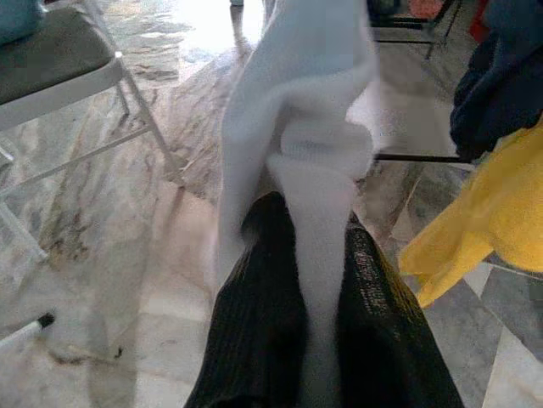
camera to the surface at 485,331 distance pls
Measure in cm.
74.7 cm
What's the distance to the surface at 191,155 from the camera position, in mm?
1053 mm
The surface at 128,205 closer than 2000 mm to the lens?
Yes
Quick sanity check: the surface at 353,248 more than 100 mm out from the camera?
No
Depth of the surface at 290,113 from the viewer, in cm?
8.0 cm
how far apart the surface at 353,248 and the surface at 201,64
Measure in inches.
54.9 in
